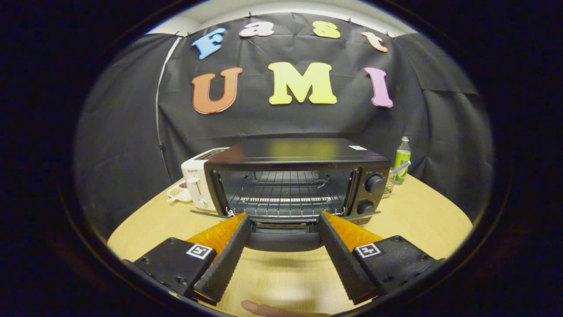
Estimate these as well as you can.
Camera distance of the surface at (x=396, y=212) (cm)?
Maybe 27.0 cm.
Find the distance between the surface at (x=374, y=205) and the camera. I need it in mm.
221 mm.
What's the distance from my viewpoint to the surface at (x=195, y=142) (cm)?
Roughly 67.3 cm from the viewpoint.
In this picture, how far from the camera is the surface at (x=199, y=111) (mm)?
Maybe 633 mm.
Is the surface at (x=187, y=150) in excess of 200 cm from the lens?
No
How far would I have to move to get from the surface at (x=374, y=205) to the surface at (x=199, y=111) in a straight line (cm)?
Best guess: 87.1 cm.
